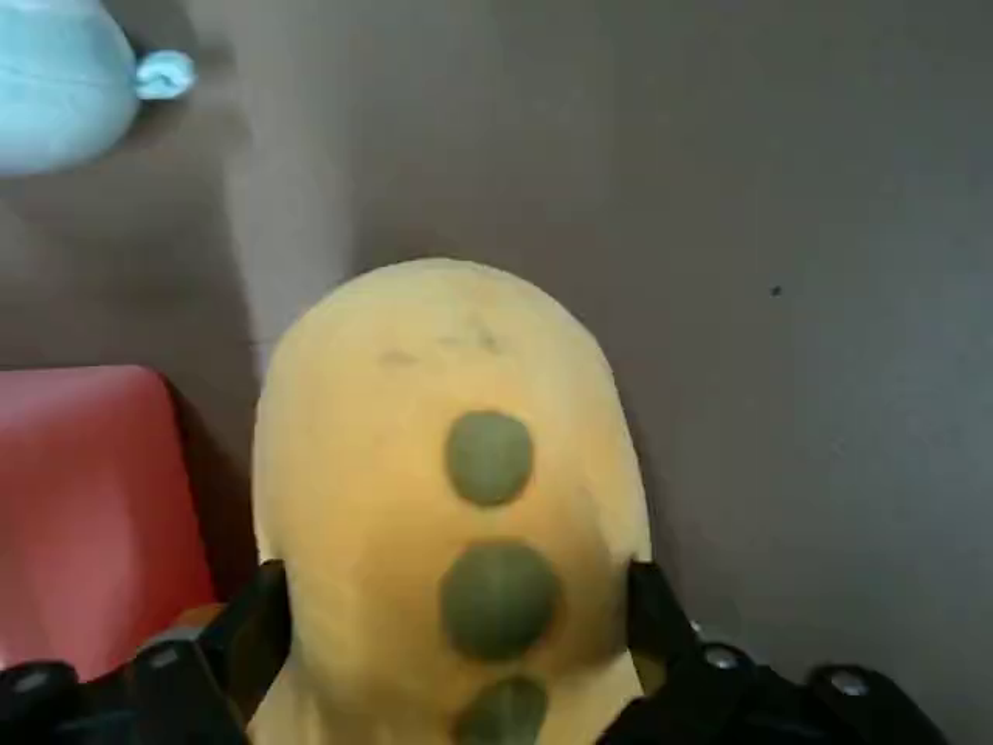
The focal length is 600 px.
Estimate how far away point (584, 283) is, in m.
0.21
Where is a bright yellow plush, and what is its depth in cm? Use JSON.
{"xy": [450, 495], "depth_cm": 12.7}
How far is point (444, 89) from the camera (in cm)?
19.7
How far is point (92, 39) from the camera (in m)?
0.16
